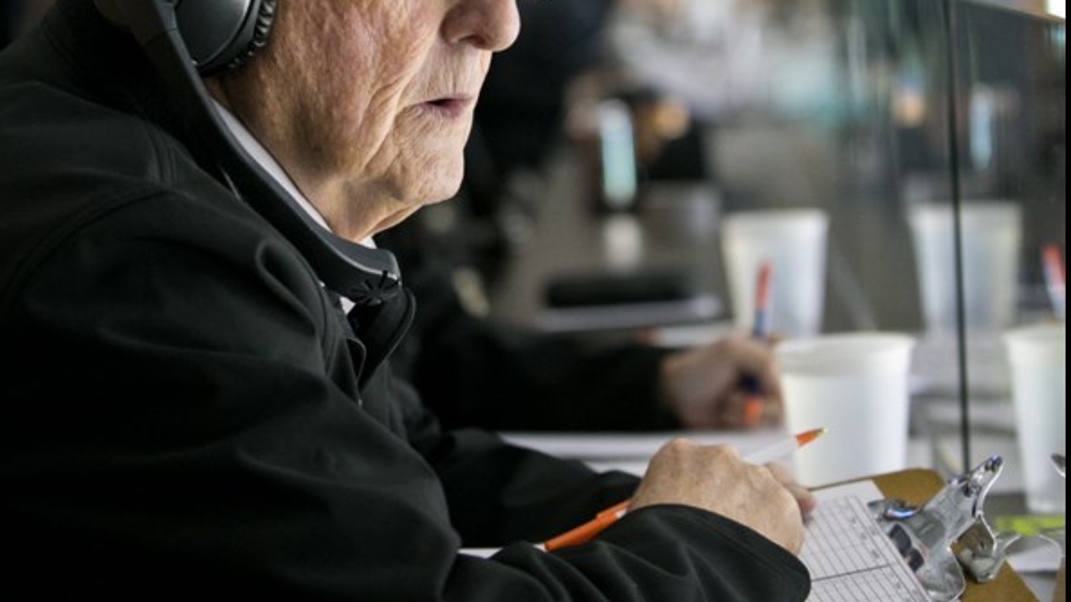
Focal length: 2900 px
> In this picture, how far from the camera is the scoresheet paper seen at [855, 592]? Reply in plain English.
From the lens, the scoresheet paper seen at [855, 592] is about 4.2 feet away.
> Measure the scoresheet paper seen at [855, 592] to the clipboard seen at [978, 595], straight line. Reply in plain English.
The distance separating the scoresheet paper seen at [855, 592] and the clipboard seen at [978, 595] is roughly 0.2 feet.
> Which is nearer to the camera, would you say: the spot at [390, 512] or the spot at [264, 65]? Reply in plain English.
Comparing the spot at [390, 512] with the spot at [264, 65], the nearer to the camera is the spot at [390, 512].
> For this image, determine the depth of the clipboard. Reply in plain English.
In camera coordinates, the clipboard has a depth of 4.3 feet.
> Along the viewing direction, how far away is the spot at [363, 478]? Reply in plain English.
Relative to the camera, the spot at [363, 478] sits at a depth of 3.8 feet.
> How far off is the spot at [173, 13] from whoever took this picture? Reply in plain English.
Measured from the camera, the spot at [173, 13] is 4.1 feet away.
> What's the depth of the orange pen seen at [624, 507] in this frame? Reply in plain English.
The depth at the orange pen seen at [624, 507] is 4.3 feet.
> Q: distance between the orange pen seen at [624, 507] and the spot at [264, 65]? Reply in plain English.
The Euclidean distance from the orange pen seen at [624, 507] to the spot at [264, 65] measures 0.8 feet.
